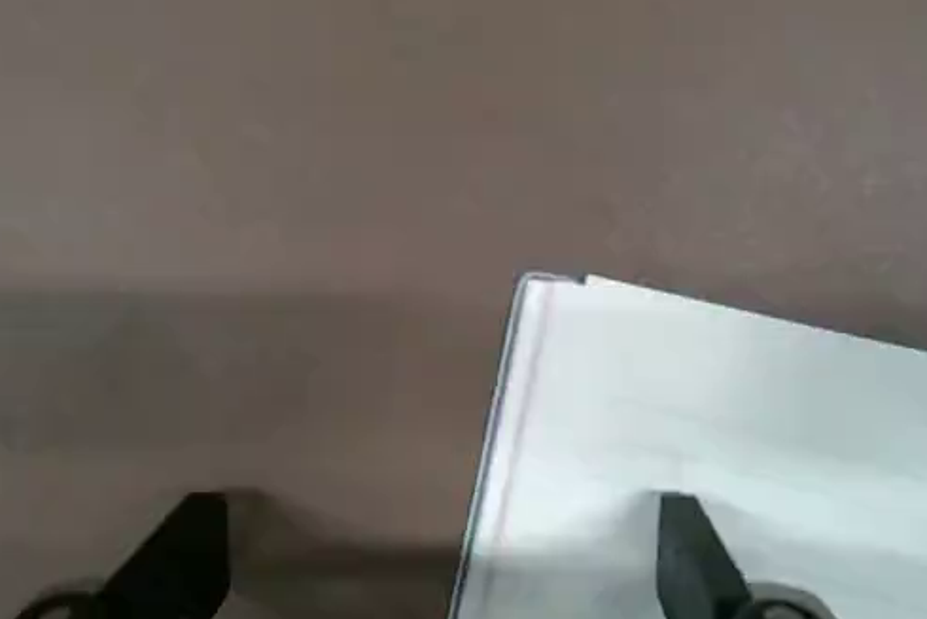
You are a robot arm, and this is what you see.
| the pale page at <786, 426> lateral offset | 66 mm to the right |
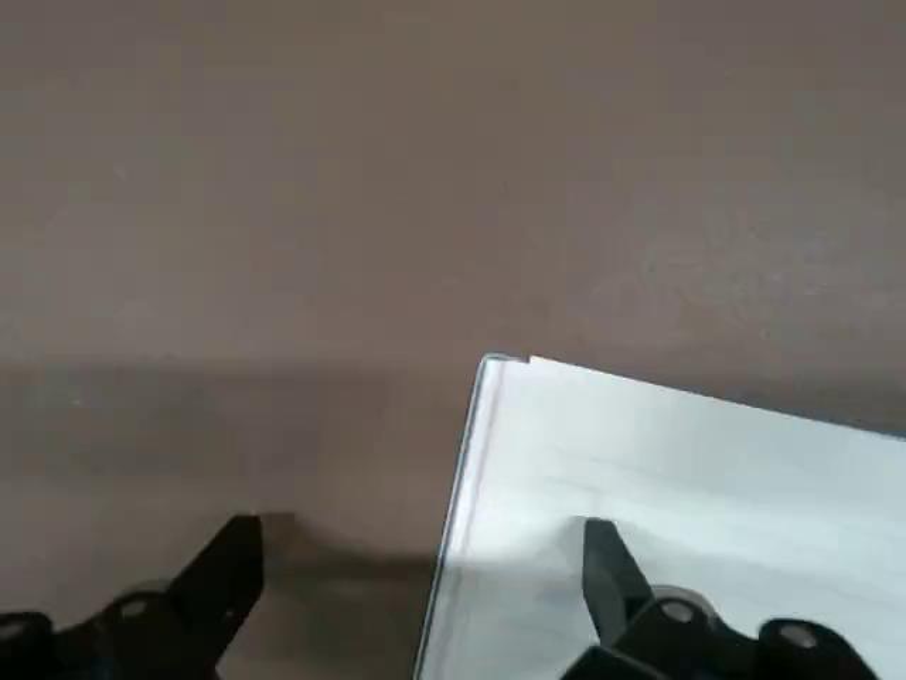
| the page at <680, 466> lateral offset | 66 mm to the right |
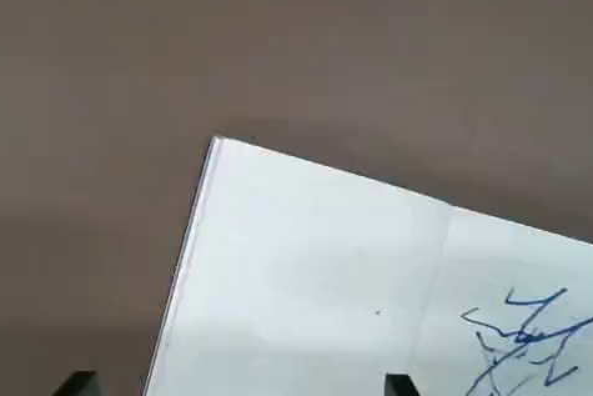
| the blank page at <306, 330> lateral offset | 27 mm to the right |
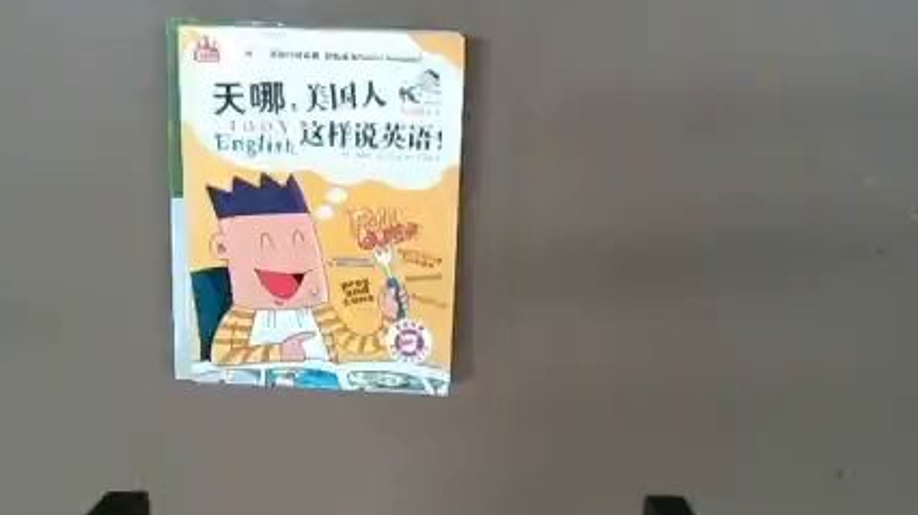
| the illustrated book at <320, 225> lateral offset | 79 mm to the left |
